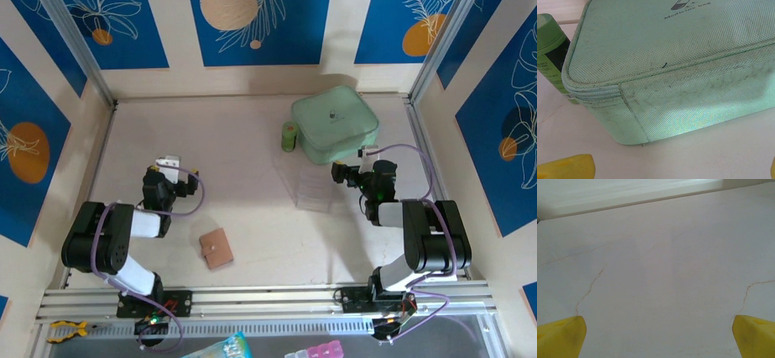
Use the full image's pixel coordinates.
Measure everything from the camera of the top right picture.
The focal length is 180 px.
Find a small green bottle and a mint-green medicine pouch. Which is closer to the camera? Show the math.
Small green bottle: at (549, 49), depth ~ 19.2 cm
Mint-green medicine pouch: at (694, 59), depth ~ 13.9 cm
Compare the depths: 13.9 < 19.2
Closer: mint-green medicine pouch
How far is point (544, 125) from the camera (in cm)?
23.7
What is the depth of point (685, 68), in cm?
13.9
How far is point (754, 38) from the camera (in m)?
0.140
